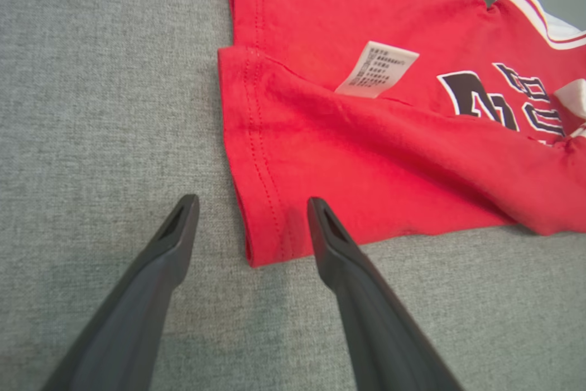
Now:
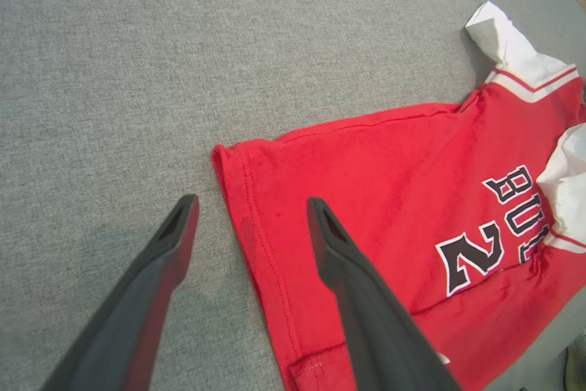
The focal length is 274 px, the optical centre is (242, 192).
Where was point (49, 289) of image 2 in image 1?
[7, 170]
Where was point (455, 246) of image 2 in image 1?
moved
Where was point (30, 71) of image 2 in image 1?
out of view
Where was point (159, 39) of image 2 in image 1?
out of view
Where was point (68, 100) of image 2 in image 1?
out of view
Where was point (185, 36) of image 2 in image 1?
out of view
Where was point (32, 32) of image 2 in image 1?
out of view
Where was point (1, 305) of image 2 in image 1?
out of view
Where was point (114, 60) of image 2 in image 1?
out of view
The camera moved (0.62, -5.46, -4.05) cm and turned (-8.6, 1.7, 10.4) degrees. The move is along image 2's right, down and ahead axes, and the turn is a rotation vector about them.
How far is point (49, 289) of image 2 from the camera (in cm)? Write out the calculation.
In image 1: (7, 170)
Lens distortion: too large to triangulate
Depth by eye: about 13.4 cm
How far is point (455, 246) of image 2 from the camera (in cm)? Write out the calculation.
In image 1: it moved, so can't triangulate
Depth by eye: about 19.6 cm
